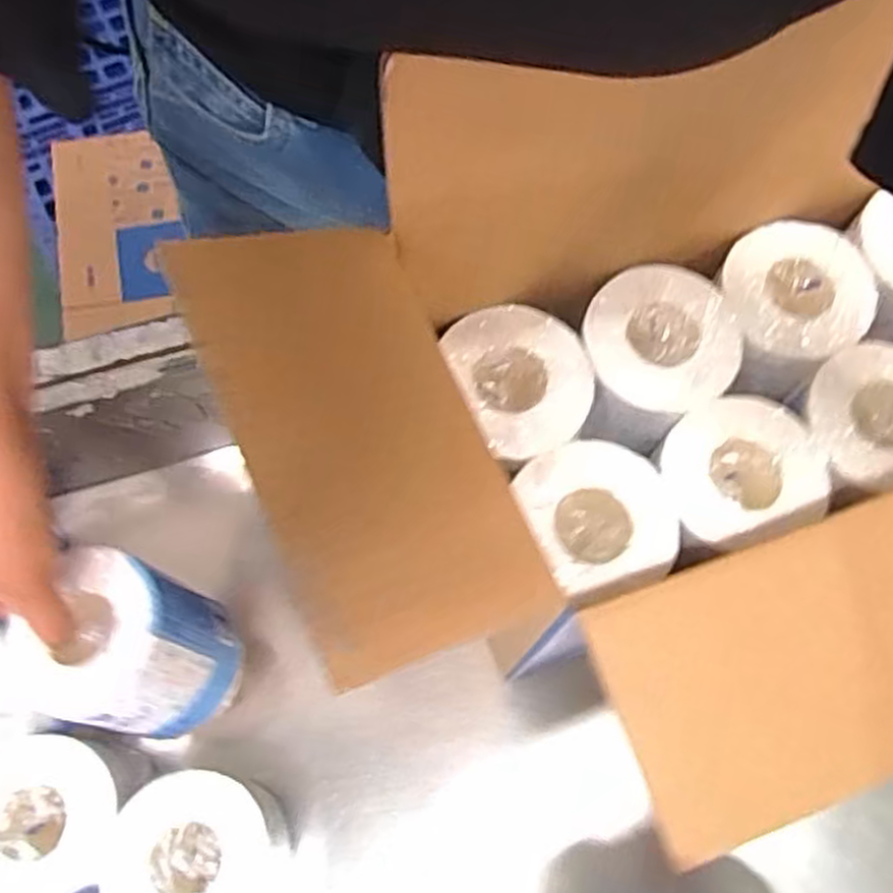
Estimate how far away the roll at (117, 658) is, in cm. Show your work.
Edge pixels: (5, 643), (241, 643)
Real size ≈ 14.6 cm
Size in the image = 241 − 5 = 236 px
Focal length ≈ 790 px
Distance from the camera = focal length × real size ÷ size in the image = 790 × 14.6 ÷ 236 = 48.9 cm
